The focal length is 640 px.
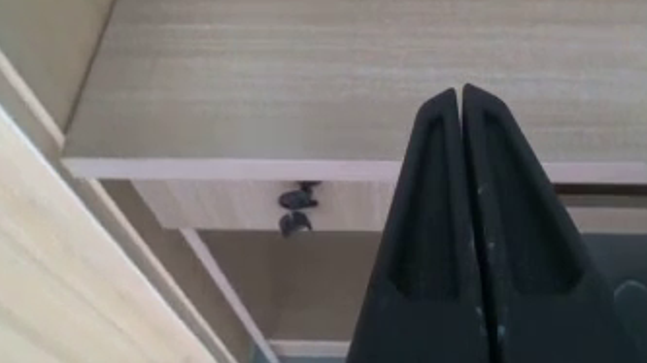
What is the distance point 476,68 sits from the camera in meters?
0.49

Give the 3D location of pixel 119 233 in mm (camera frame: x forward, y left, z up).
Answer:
(602, 179, -46)

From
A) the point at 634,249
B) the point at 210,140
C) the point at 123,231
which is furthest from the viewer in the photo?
the point at 634,249

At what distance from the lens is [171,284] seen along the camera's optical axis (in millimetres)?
725

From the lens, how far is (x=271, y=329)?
98.9cm

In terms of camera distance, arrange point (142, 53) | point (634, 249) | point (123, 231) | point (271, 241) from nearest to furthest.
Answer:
1. point (142, 53)
2. point (123, 231)
3. point (271, 241)
4. point (634, 249)

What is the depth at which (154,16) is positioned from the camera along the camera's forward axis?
1.780 ft

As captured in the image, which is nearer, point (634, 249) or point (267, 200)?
point (267, 200)

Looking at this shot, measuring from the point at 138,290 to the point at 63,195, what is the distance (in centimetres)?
20.1

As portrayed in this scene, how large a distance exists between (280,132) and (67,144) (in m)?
0.15

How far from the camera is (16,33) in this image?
0.43 m

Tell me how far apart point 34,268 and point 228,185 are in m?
0.27

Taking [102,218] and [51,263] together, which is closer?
[102,218]

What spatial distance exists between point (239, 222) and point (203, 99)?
0.13 metres

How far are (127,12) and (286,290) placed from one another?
0.59 metres

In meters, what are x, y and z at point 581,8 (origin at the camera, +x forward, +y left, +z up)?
(0.515, -0.217, 0.145)

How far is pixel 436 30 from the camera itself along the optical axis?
0.51m

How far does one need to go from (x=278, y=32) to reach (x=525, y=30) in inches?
7.91

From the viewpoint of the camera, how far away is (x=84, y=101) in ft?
1.65

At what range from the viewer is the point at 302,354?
3.524 ft

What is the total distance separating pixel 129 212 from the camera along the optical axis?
1.937 feet

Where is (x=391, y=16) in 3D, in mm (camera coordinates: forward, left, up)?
(523, -56, 136)

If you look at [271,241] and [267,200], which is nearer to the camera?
[267,200]
